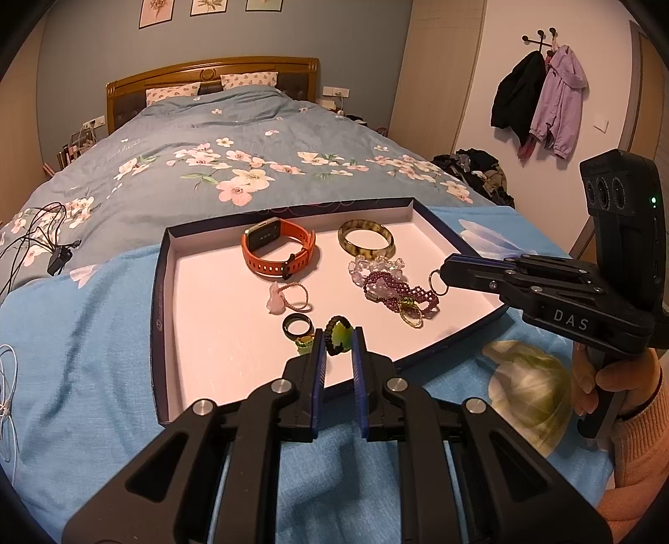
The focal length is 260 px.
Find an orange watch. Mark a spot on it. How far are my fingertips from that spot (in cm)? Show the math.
Where the fingertips would meet: at (336, 337), depth ~ 13.1 cm
Orange watch: at (256, 237), depth ~ 23.6 cm
Forward = object depth - fingertip depth = 23.6 - 13.1 = 10.5 cm
Right of the fingertips ~ -7.6 cm
Down from the fingertips ~ -6.6 cm
Straight-line distance = sqrt(forward**2 + right**2 + down**2) = sqrt(10.5**2 + (-7.6)**2 + (-6.6)**2) = 14.5 cm
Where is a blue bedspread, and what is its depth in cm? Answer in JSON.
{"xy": [347, 475], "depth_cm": 11.4}
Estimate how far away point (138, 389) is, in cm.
12.4
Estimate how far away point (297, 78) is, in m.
1.644
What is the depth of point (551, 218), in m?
1.132
